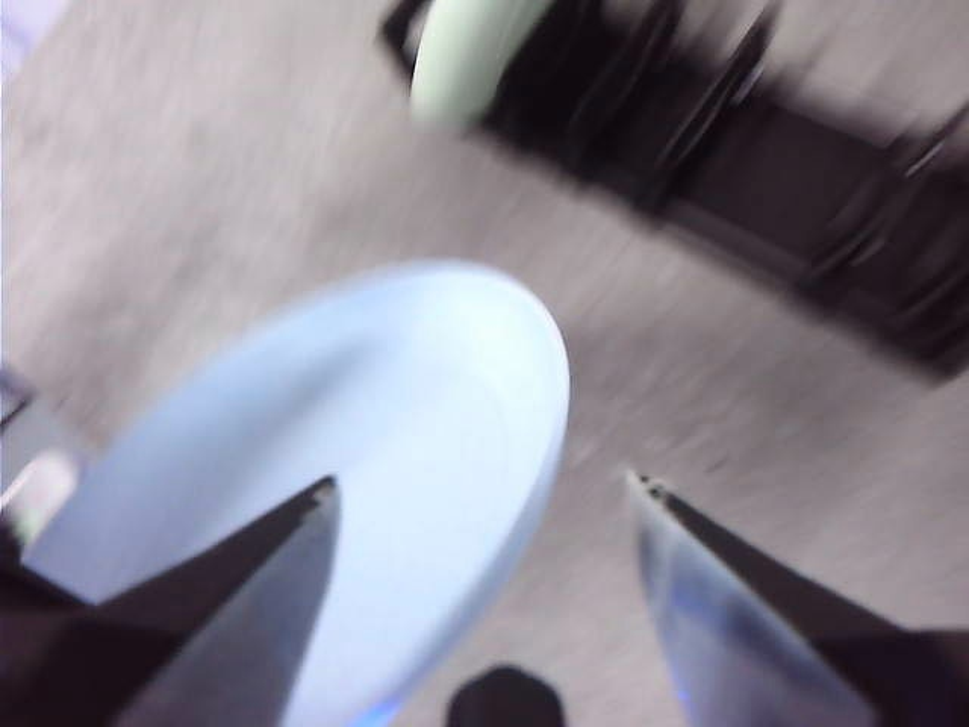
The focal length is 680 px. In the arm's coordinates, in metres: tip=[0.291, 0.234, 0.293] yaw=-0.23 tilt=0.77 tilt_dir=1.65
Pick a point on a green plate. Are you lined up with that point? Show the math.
Green plate: at (462, 53)
Going straight down, the gripper lands at: (635, 574)
Offset right in the picture ~ -0.062 m
Offset up in the picture ~ 0.262 m
Picture right, in the arm's axes = (cos(yaw), sin(yaw)) = (cos(-0.23), sin(-0.23)) = (0.974, -0.228)
Picture up, in the arm's axes = (-sin(yaw), cos(yaw)) = (0.228, 0.974)
Move = offset right * picture right + offset up * picture up = -0.062 * (0.974, -0.228) + 0.262 * (0.228, 0.974) = (-0.001, 0.269) m
New position = tip + move = (0.291, 0.234) + (-0.001, 0.269) = (0.290, 0.503) m
Distance to move = sqrt((-0.001)**2 + 0.269**2) = 0.269 m
Lined up (within 0.02 m)? 0.269 >= 0.02, so no
